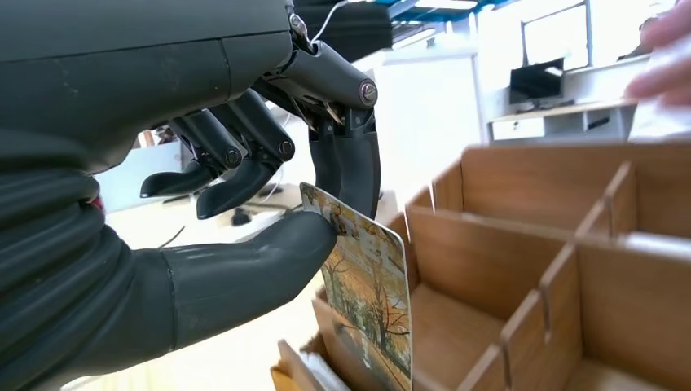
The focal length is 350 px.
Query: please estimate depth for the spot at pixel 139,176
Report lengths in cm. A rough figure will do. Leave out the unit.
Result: 148
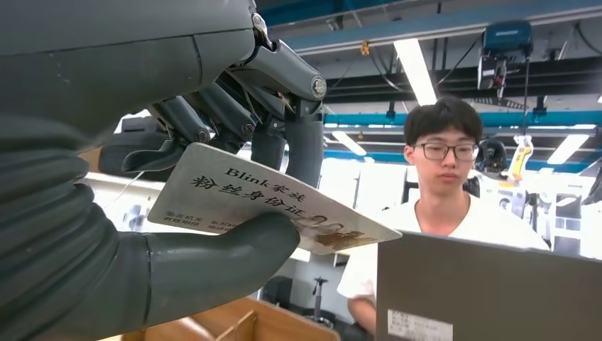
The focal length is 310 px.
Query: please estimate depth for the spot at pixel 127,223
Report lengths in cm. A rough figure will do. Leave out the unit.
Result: 93
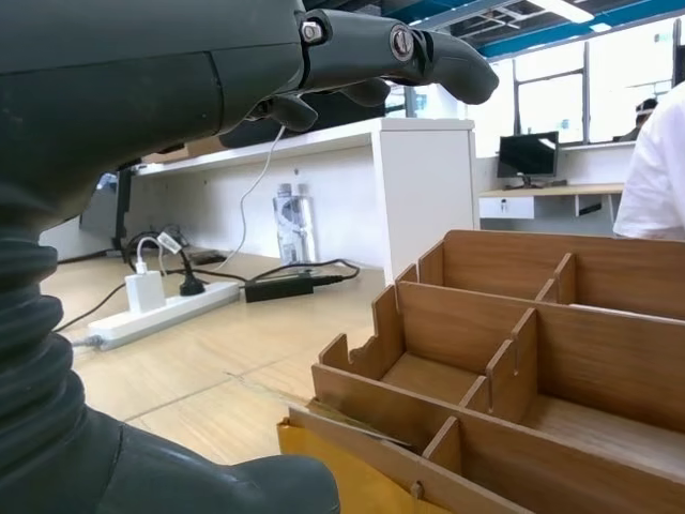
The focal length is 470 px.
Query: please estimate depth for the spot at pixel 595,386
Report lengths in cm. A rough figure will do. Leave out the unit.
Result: 23
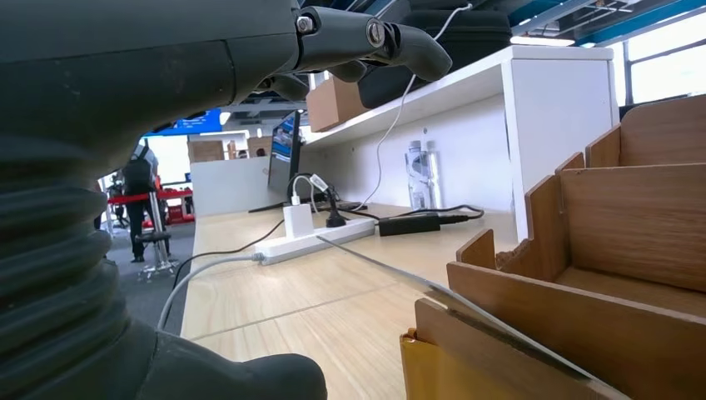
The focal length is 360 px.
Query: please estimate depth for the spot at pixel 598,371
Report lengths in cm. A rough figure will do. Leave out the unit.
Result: 10
